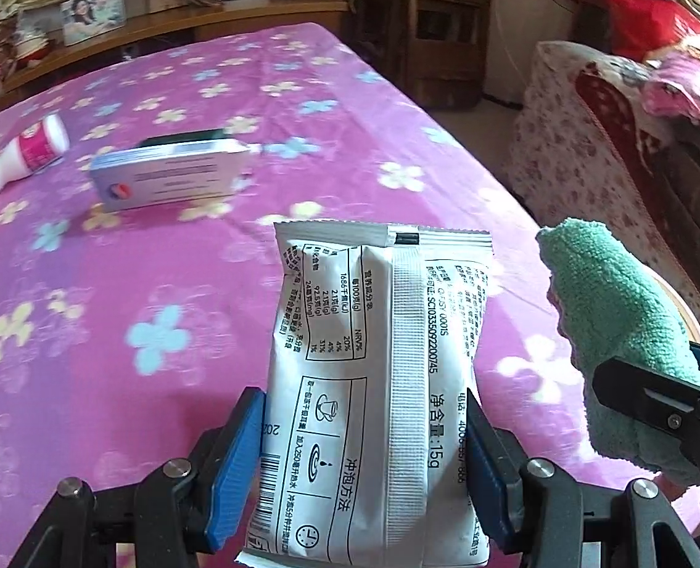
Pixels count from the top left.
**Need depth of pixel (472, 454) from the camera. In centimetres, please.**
Roughly 8.6 cm.

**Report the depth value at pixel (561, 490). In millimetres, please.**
The depth is 63 mm.

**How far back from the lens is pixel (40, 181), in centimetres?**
27.9 cm or so.

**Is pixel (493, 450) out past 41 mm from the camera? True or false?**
true

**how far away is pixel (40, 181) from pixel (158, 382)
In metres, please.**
~0.289 m

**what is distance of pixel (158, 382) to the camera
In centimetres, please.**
About 16.9 cm.

